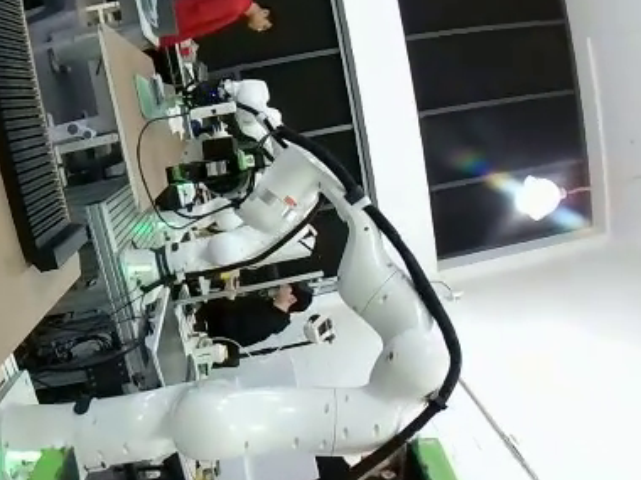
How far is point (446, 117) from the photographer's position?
5.384 metres

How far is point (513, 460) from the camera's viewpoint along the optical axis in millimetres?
3351

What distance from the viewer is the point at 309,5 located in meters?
5.035

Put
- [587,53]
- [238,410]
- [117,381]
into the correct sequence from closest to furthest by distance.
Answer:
[238,410]
[117,381]
[587,53]

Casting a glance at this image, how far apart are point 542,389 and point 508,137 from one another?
2.572 metres

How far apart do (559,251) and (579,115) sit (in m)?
1.343

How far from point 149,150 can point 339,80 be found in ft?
11.344

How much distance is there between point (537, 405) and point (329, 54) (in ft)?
10.953

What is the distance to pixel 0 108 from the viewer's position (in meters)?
0.744

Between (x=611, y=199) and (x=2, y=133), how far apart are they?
5.621 metres

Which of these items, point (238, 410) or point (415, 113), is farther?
point (415, 113)

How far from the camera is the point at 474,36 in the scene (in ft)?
17.087

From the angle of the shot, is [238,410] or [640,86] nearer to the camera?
[238,410]

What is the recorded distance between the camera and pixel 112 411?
876 mm

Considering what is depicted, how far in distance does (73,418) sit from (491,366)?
3836 millimetres

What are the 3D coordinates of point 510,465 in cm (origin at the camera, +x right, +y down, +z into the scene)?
(115.3, 131.3, 332.5)

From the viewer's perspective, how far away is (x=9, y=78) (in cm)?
78.7

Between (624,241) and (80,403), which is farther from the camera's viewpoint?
(624,241)

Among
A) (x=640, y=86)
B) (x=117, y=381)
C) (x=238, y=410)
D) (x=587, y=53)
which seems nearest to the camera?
(x=238, y=410)

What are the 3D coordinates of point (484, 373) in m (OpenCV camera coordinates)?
(1.206, 0.947, 4.238)

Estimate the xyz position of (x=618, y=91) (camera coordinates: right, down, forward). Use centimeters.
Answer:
(265.1, -130.7, 484.3)

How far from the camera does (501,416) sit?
3.739m

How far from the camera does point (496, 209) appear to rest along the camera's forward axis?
5.717 metres
